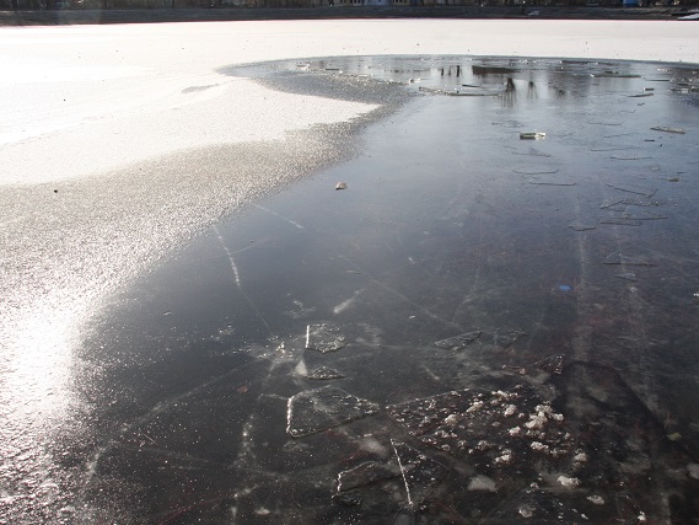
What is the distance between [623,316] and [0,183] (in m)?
5.48

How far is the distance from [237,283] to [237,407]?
1.27 metres

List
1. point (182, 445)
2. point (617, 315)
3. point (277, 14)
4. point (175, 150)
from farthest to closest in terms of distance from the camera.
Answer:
point (277, 14) → point (175, 150) → point (617, 315) → point (182, 445)

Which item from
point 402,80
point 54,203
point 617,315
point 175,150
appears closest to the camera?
point 617,315

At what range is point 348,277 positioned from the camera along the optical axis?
157 inches

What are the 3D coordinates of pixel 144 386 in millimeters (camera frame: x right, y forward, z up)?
(-950, 2931, -575)

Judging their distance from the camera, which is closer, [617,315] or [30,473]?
[30,473]

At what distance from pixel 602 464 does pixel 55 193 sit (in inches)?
199

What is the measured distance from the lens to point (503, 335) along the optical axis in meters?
3.30

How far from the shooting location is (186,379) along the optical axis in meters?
2.98

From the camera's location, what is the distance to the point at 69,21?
135 ft

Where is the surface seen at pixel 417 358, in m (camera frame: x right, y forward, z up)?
(0.34, 3.11, -0.48)

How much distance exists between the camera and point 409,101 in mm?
10627

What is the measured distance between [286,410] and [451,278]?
159 centimetres

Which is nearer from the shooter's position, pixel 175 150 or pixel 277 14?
pixel 175 150

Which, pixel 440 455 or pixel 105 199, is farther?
pixel 105 199

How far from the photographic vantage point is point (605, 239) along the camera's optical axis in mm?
4499

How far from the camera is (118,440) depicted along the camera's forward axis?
2.58 meters

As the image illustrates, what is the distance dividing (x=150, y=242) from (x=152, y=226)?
1.10ft

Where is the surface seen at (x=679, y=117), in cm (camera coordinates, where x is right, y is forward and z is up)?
(471, 883, 207)

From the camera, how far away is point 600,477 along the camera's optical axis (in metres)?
2.31

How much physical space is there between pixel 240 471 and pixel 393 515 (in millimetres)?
615

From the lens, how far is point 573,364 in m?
3.02
